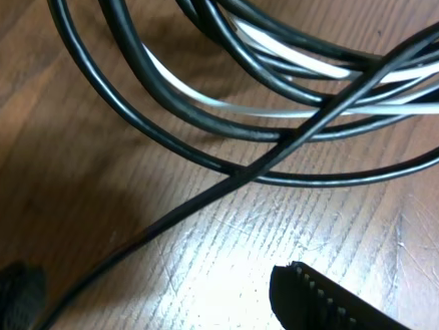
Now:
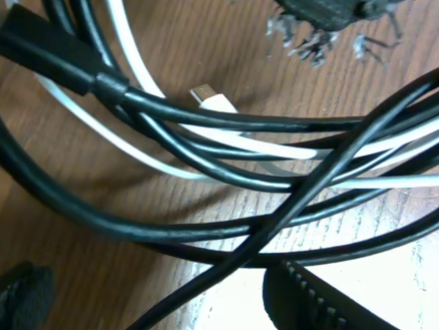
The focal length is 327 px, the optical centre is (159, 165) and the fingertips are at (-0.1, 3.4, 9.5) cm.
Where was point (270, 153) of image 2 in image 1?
[310, 68]
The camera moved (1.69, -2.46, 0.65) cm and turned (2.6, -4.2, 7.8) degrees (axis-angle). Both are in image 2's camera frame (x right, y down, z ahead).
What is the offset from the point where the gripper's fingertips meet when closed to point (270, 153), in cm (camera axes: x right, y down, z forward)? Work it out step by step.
Match in image 1: (310, 68)
Lens distortion: small
Without the rotation = (310, 68) rotated by (-2.6, 4.2, -7.8) degrees = (324, 59)
Parallax in y = 59 − 153 = -94 px
Pixels from centre = 59 − 165 = -106 px
Depth = (focal length × move down − pixels from centre × move ahead) ÷ parallax = (327 × (-2.46) − (-106) × 0.65) ÷ (-94) = (-804.42 − (-68.9)) ÷ (-94) = -735.52 ÷ (-94) = 7.8 cm
Right of the camera = (x − centre x) × depth ÷ focal length = (270 − 159) × 7.8 ÷ 327 = 2.6 cm
Down from the camera = (y − centre y) × depth ÷ focal length = (153 − 165) × 7.8 ÷ 327 = -0.3 cm
From the fingertips = (right, down, depth) − fingertips = (2.6, -0.3, 7.8) − (-0.1, 3.4, 9.5) = (2.7, -3.7, -1.7) cm
Would the fingertips close on that exact spot? no
